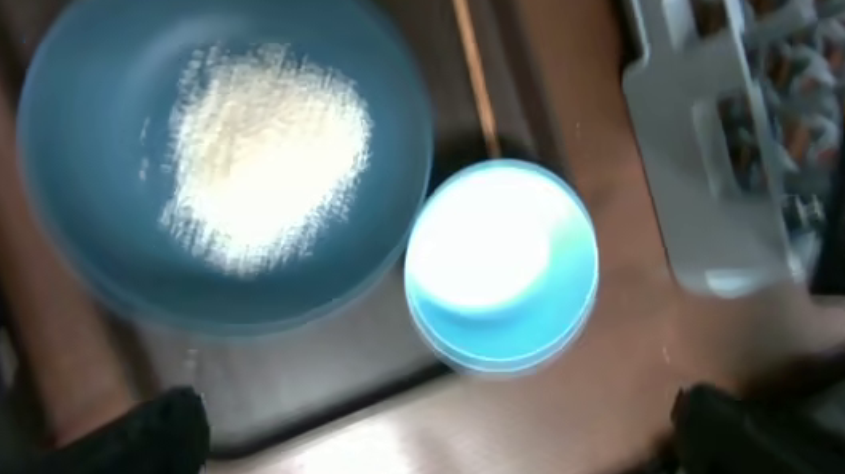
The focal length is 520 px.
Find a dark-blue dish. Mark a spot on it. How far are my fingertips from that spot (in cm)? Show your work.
Where the fingertips would meet: at (433, 412), depth: about 9.5 cm
Dark-blue dish: at (75, 133), depth: about 27.4 cm
Forward = object depth - fingertip depth = 27.4 - 9.5 = 17.9 cm
Right of the fingertips: about -19.3 cm
Down from the fingertips: about -8.5 cm
Total distance = sqrt(forward^2 + right^2 + down^2) = sqrt(17.9^2 + (-19.3)^2 + (-8.5)^2) = 27.7 cm
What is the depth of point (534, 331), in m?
0.334
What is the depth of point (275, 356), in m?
0.324
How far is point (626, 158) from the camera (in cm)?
37.0
